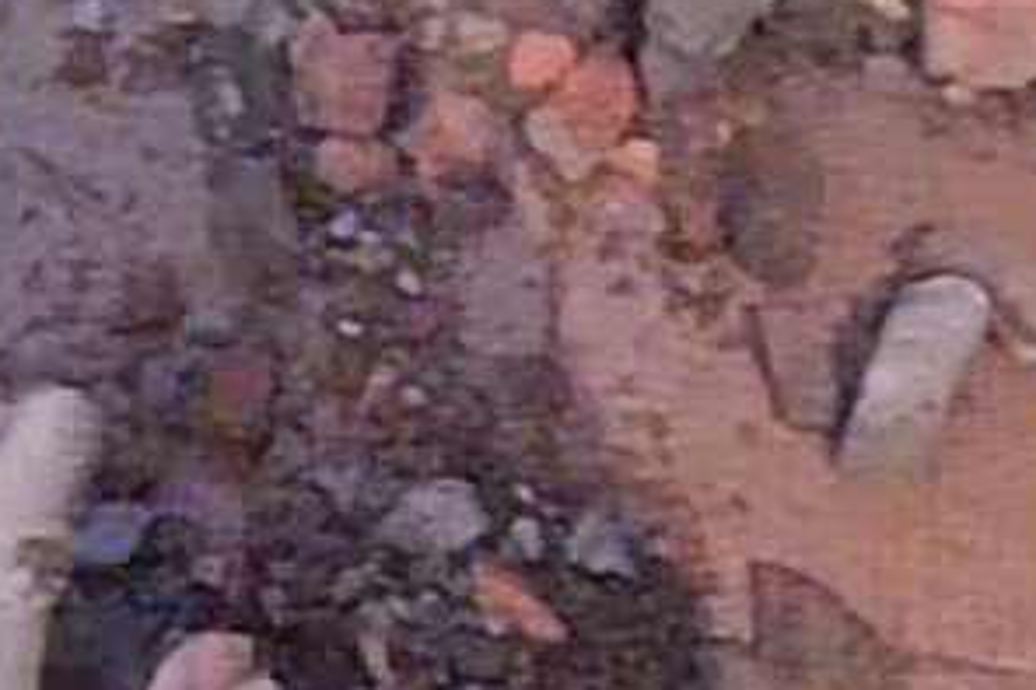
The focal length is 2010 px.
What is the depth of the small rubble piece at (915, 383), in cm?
55.4
